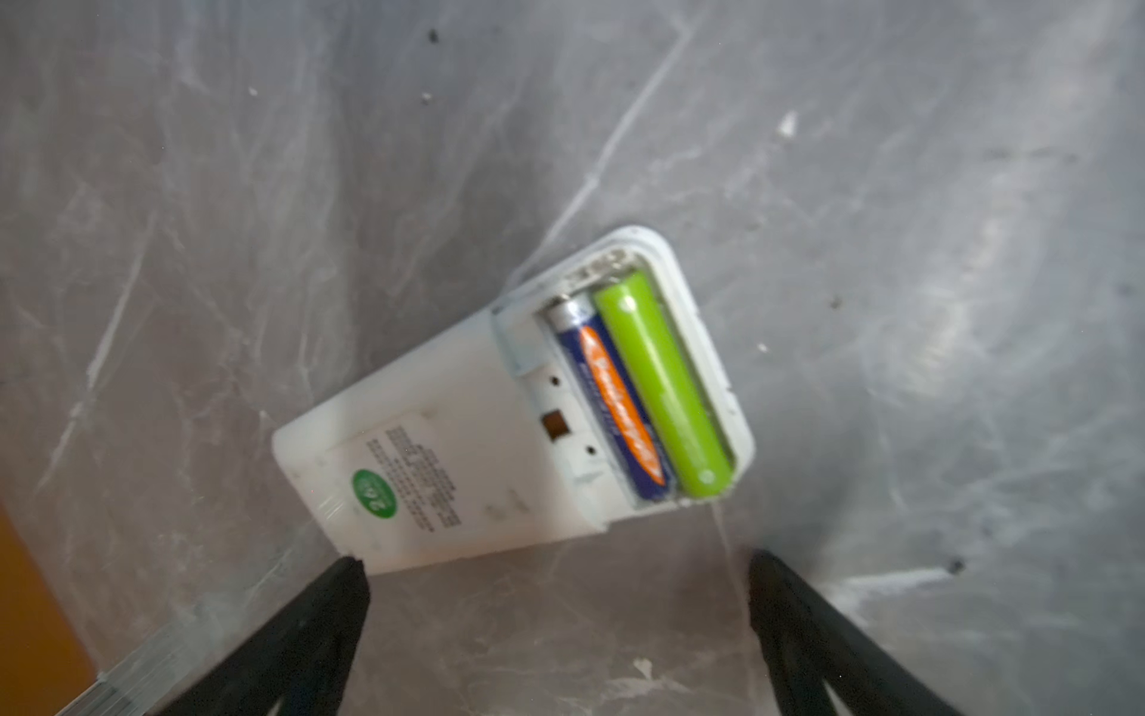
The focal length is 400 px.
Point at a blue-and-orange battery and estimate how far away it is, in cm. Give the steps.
Position in the image: (574, 319)
Edge pixels: (563, 297), (661, 499)
Span in pixels = √((661 − 563)² + (499 − 297)²) = 225 px
Actual span ≈ 4.5 cm
Distance = focal length × actual span / span in pixels = 400 × 4.5 / 225 = 8.0 cm
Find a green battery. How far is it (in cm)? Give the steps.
Position in the image: (634, 317)
Edge pixels: (617, 281), (717, 494)
Span in pixels = √((717 − 617)² + (494 − 281)²) = 235 px
Actual span ≈ 4.5 cm
Distance = focal length × actual span / span in pixels = 400 × 4.5 / 235 = 7.7 cm
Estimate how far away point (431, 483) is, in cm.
10.2
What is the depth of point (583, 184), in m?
0.08
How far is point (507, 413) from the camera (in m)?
0.09
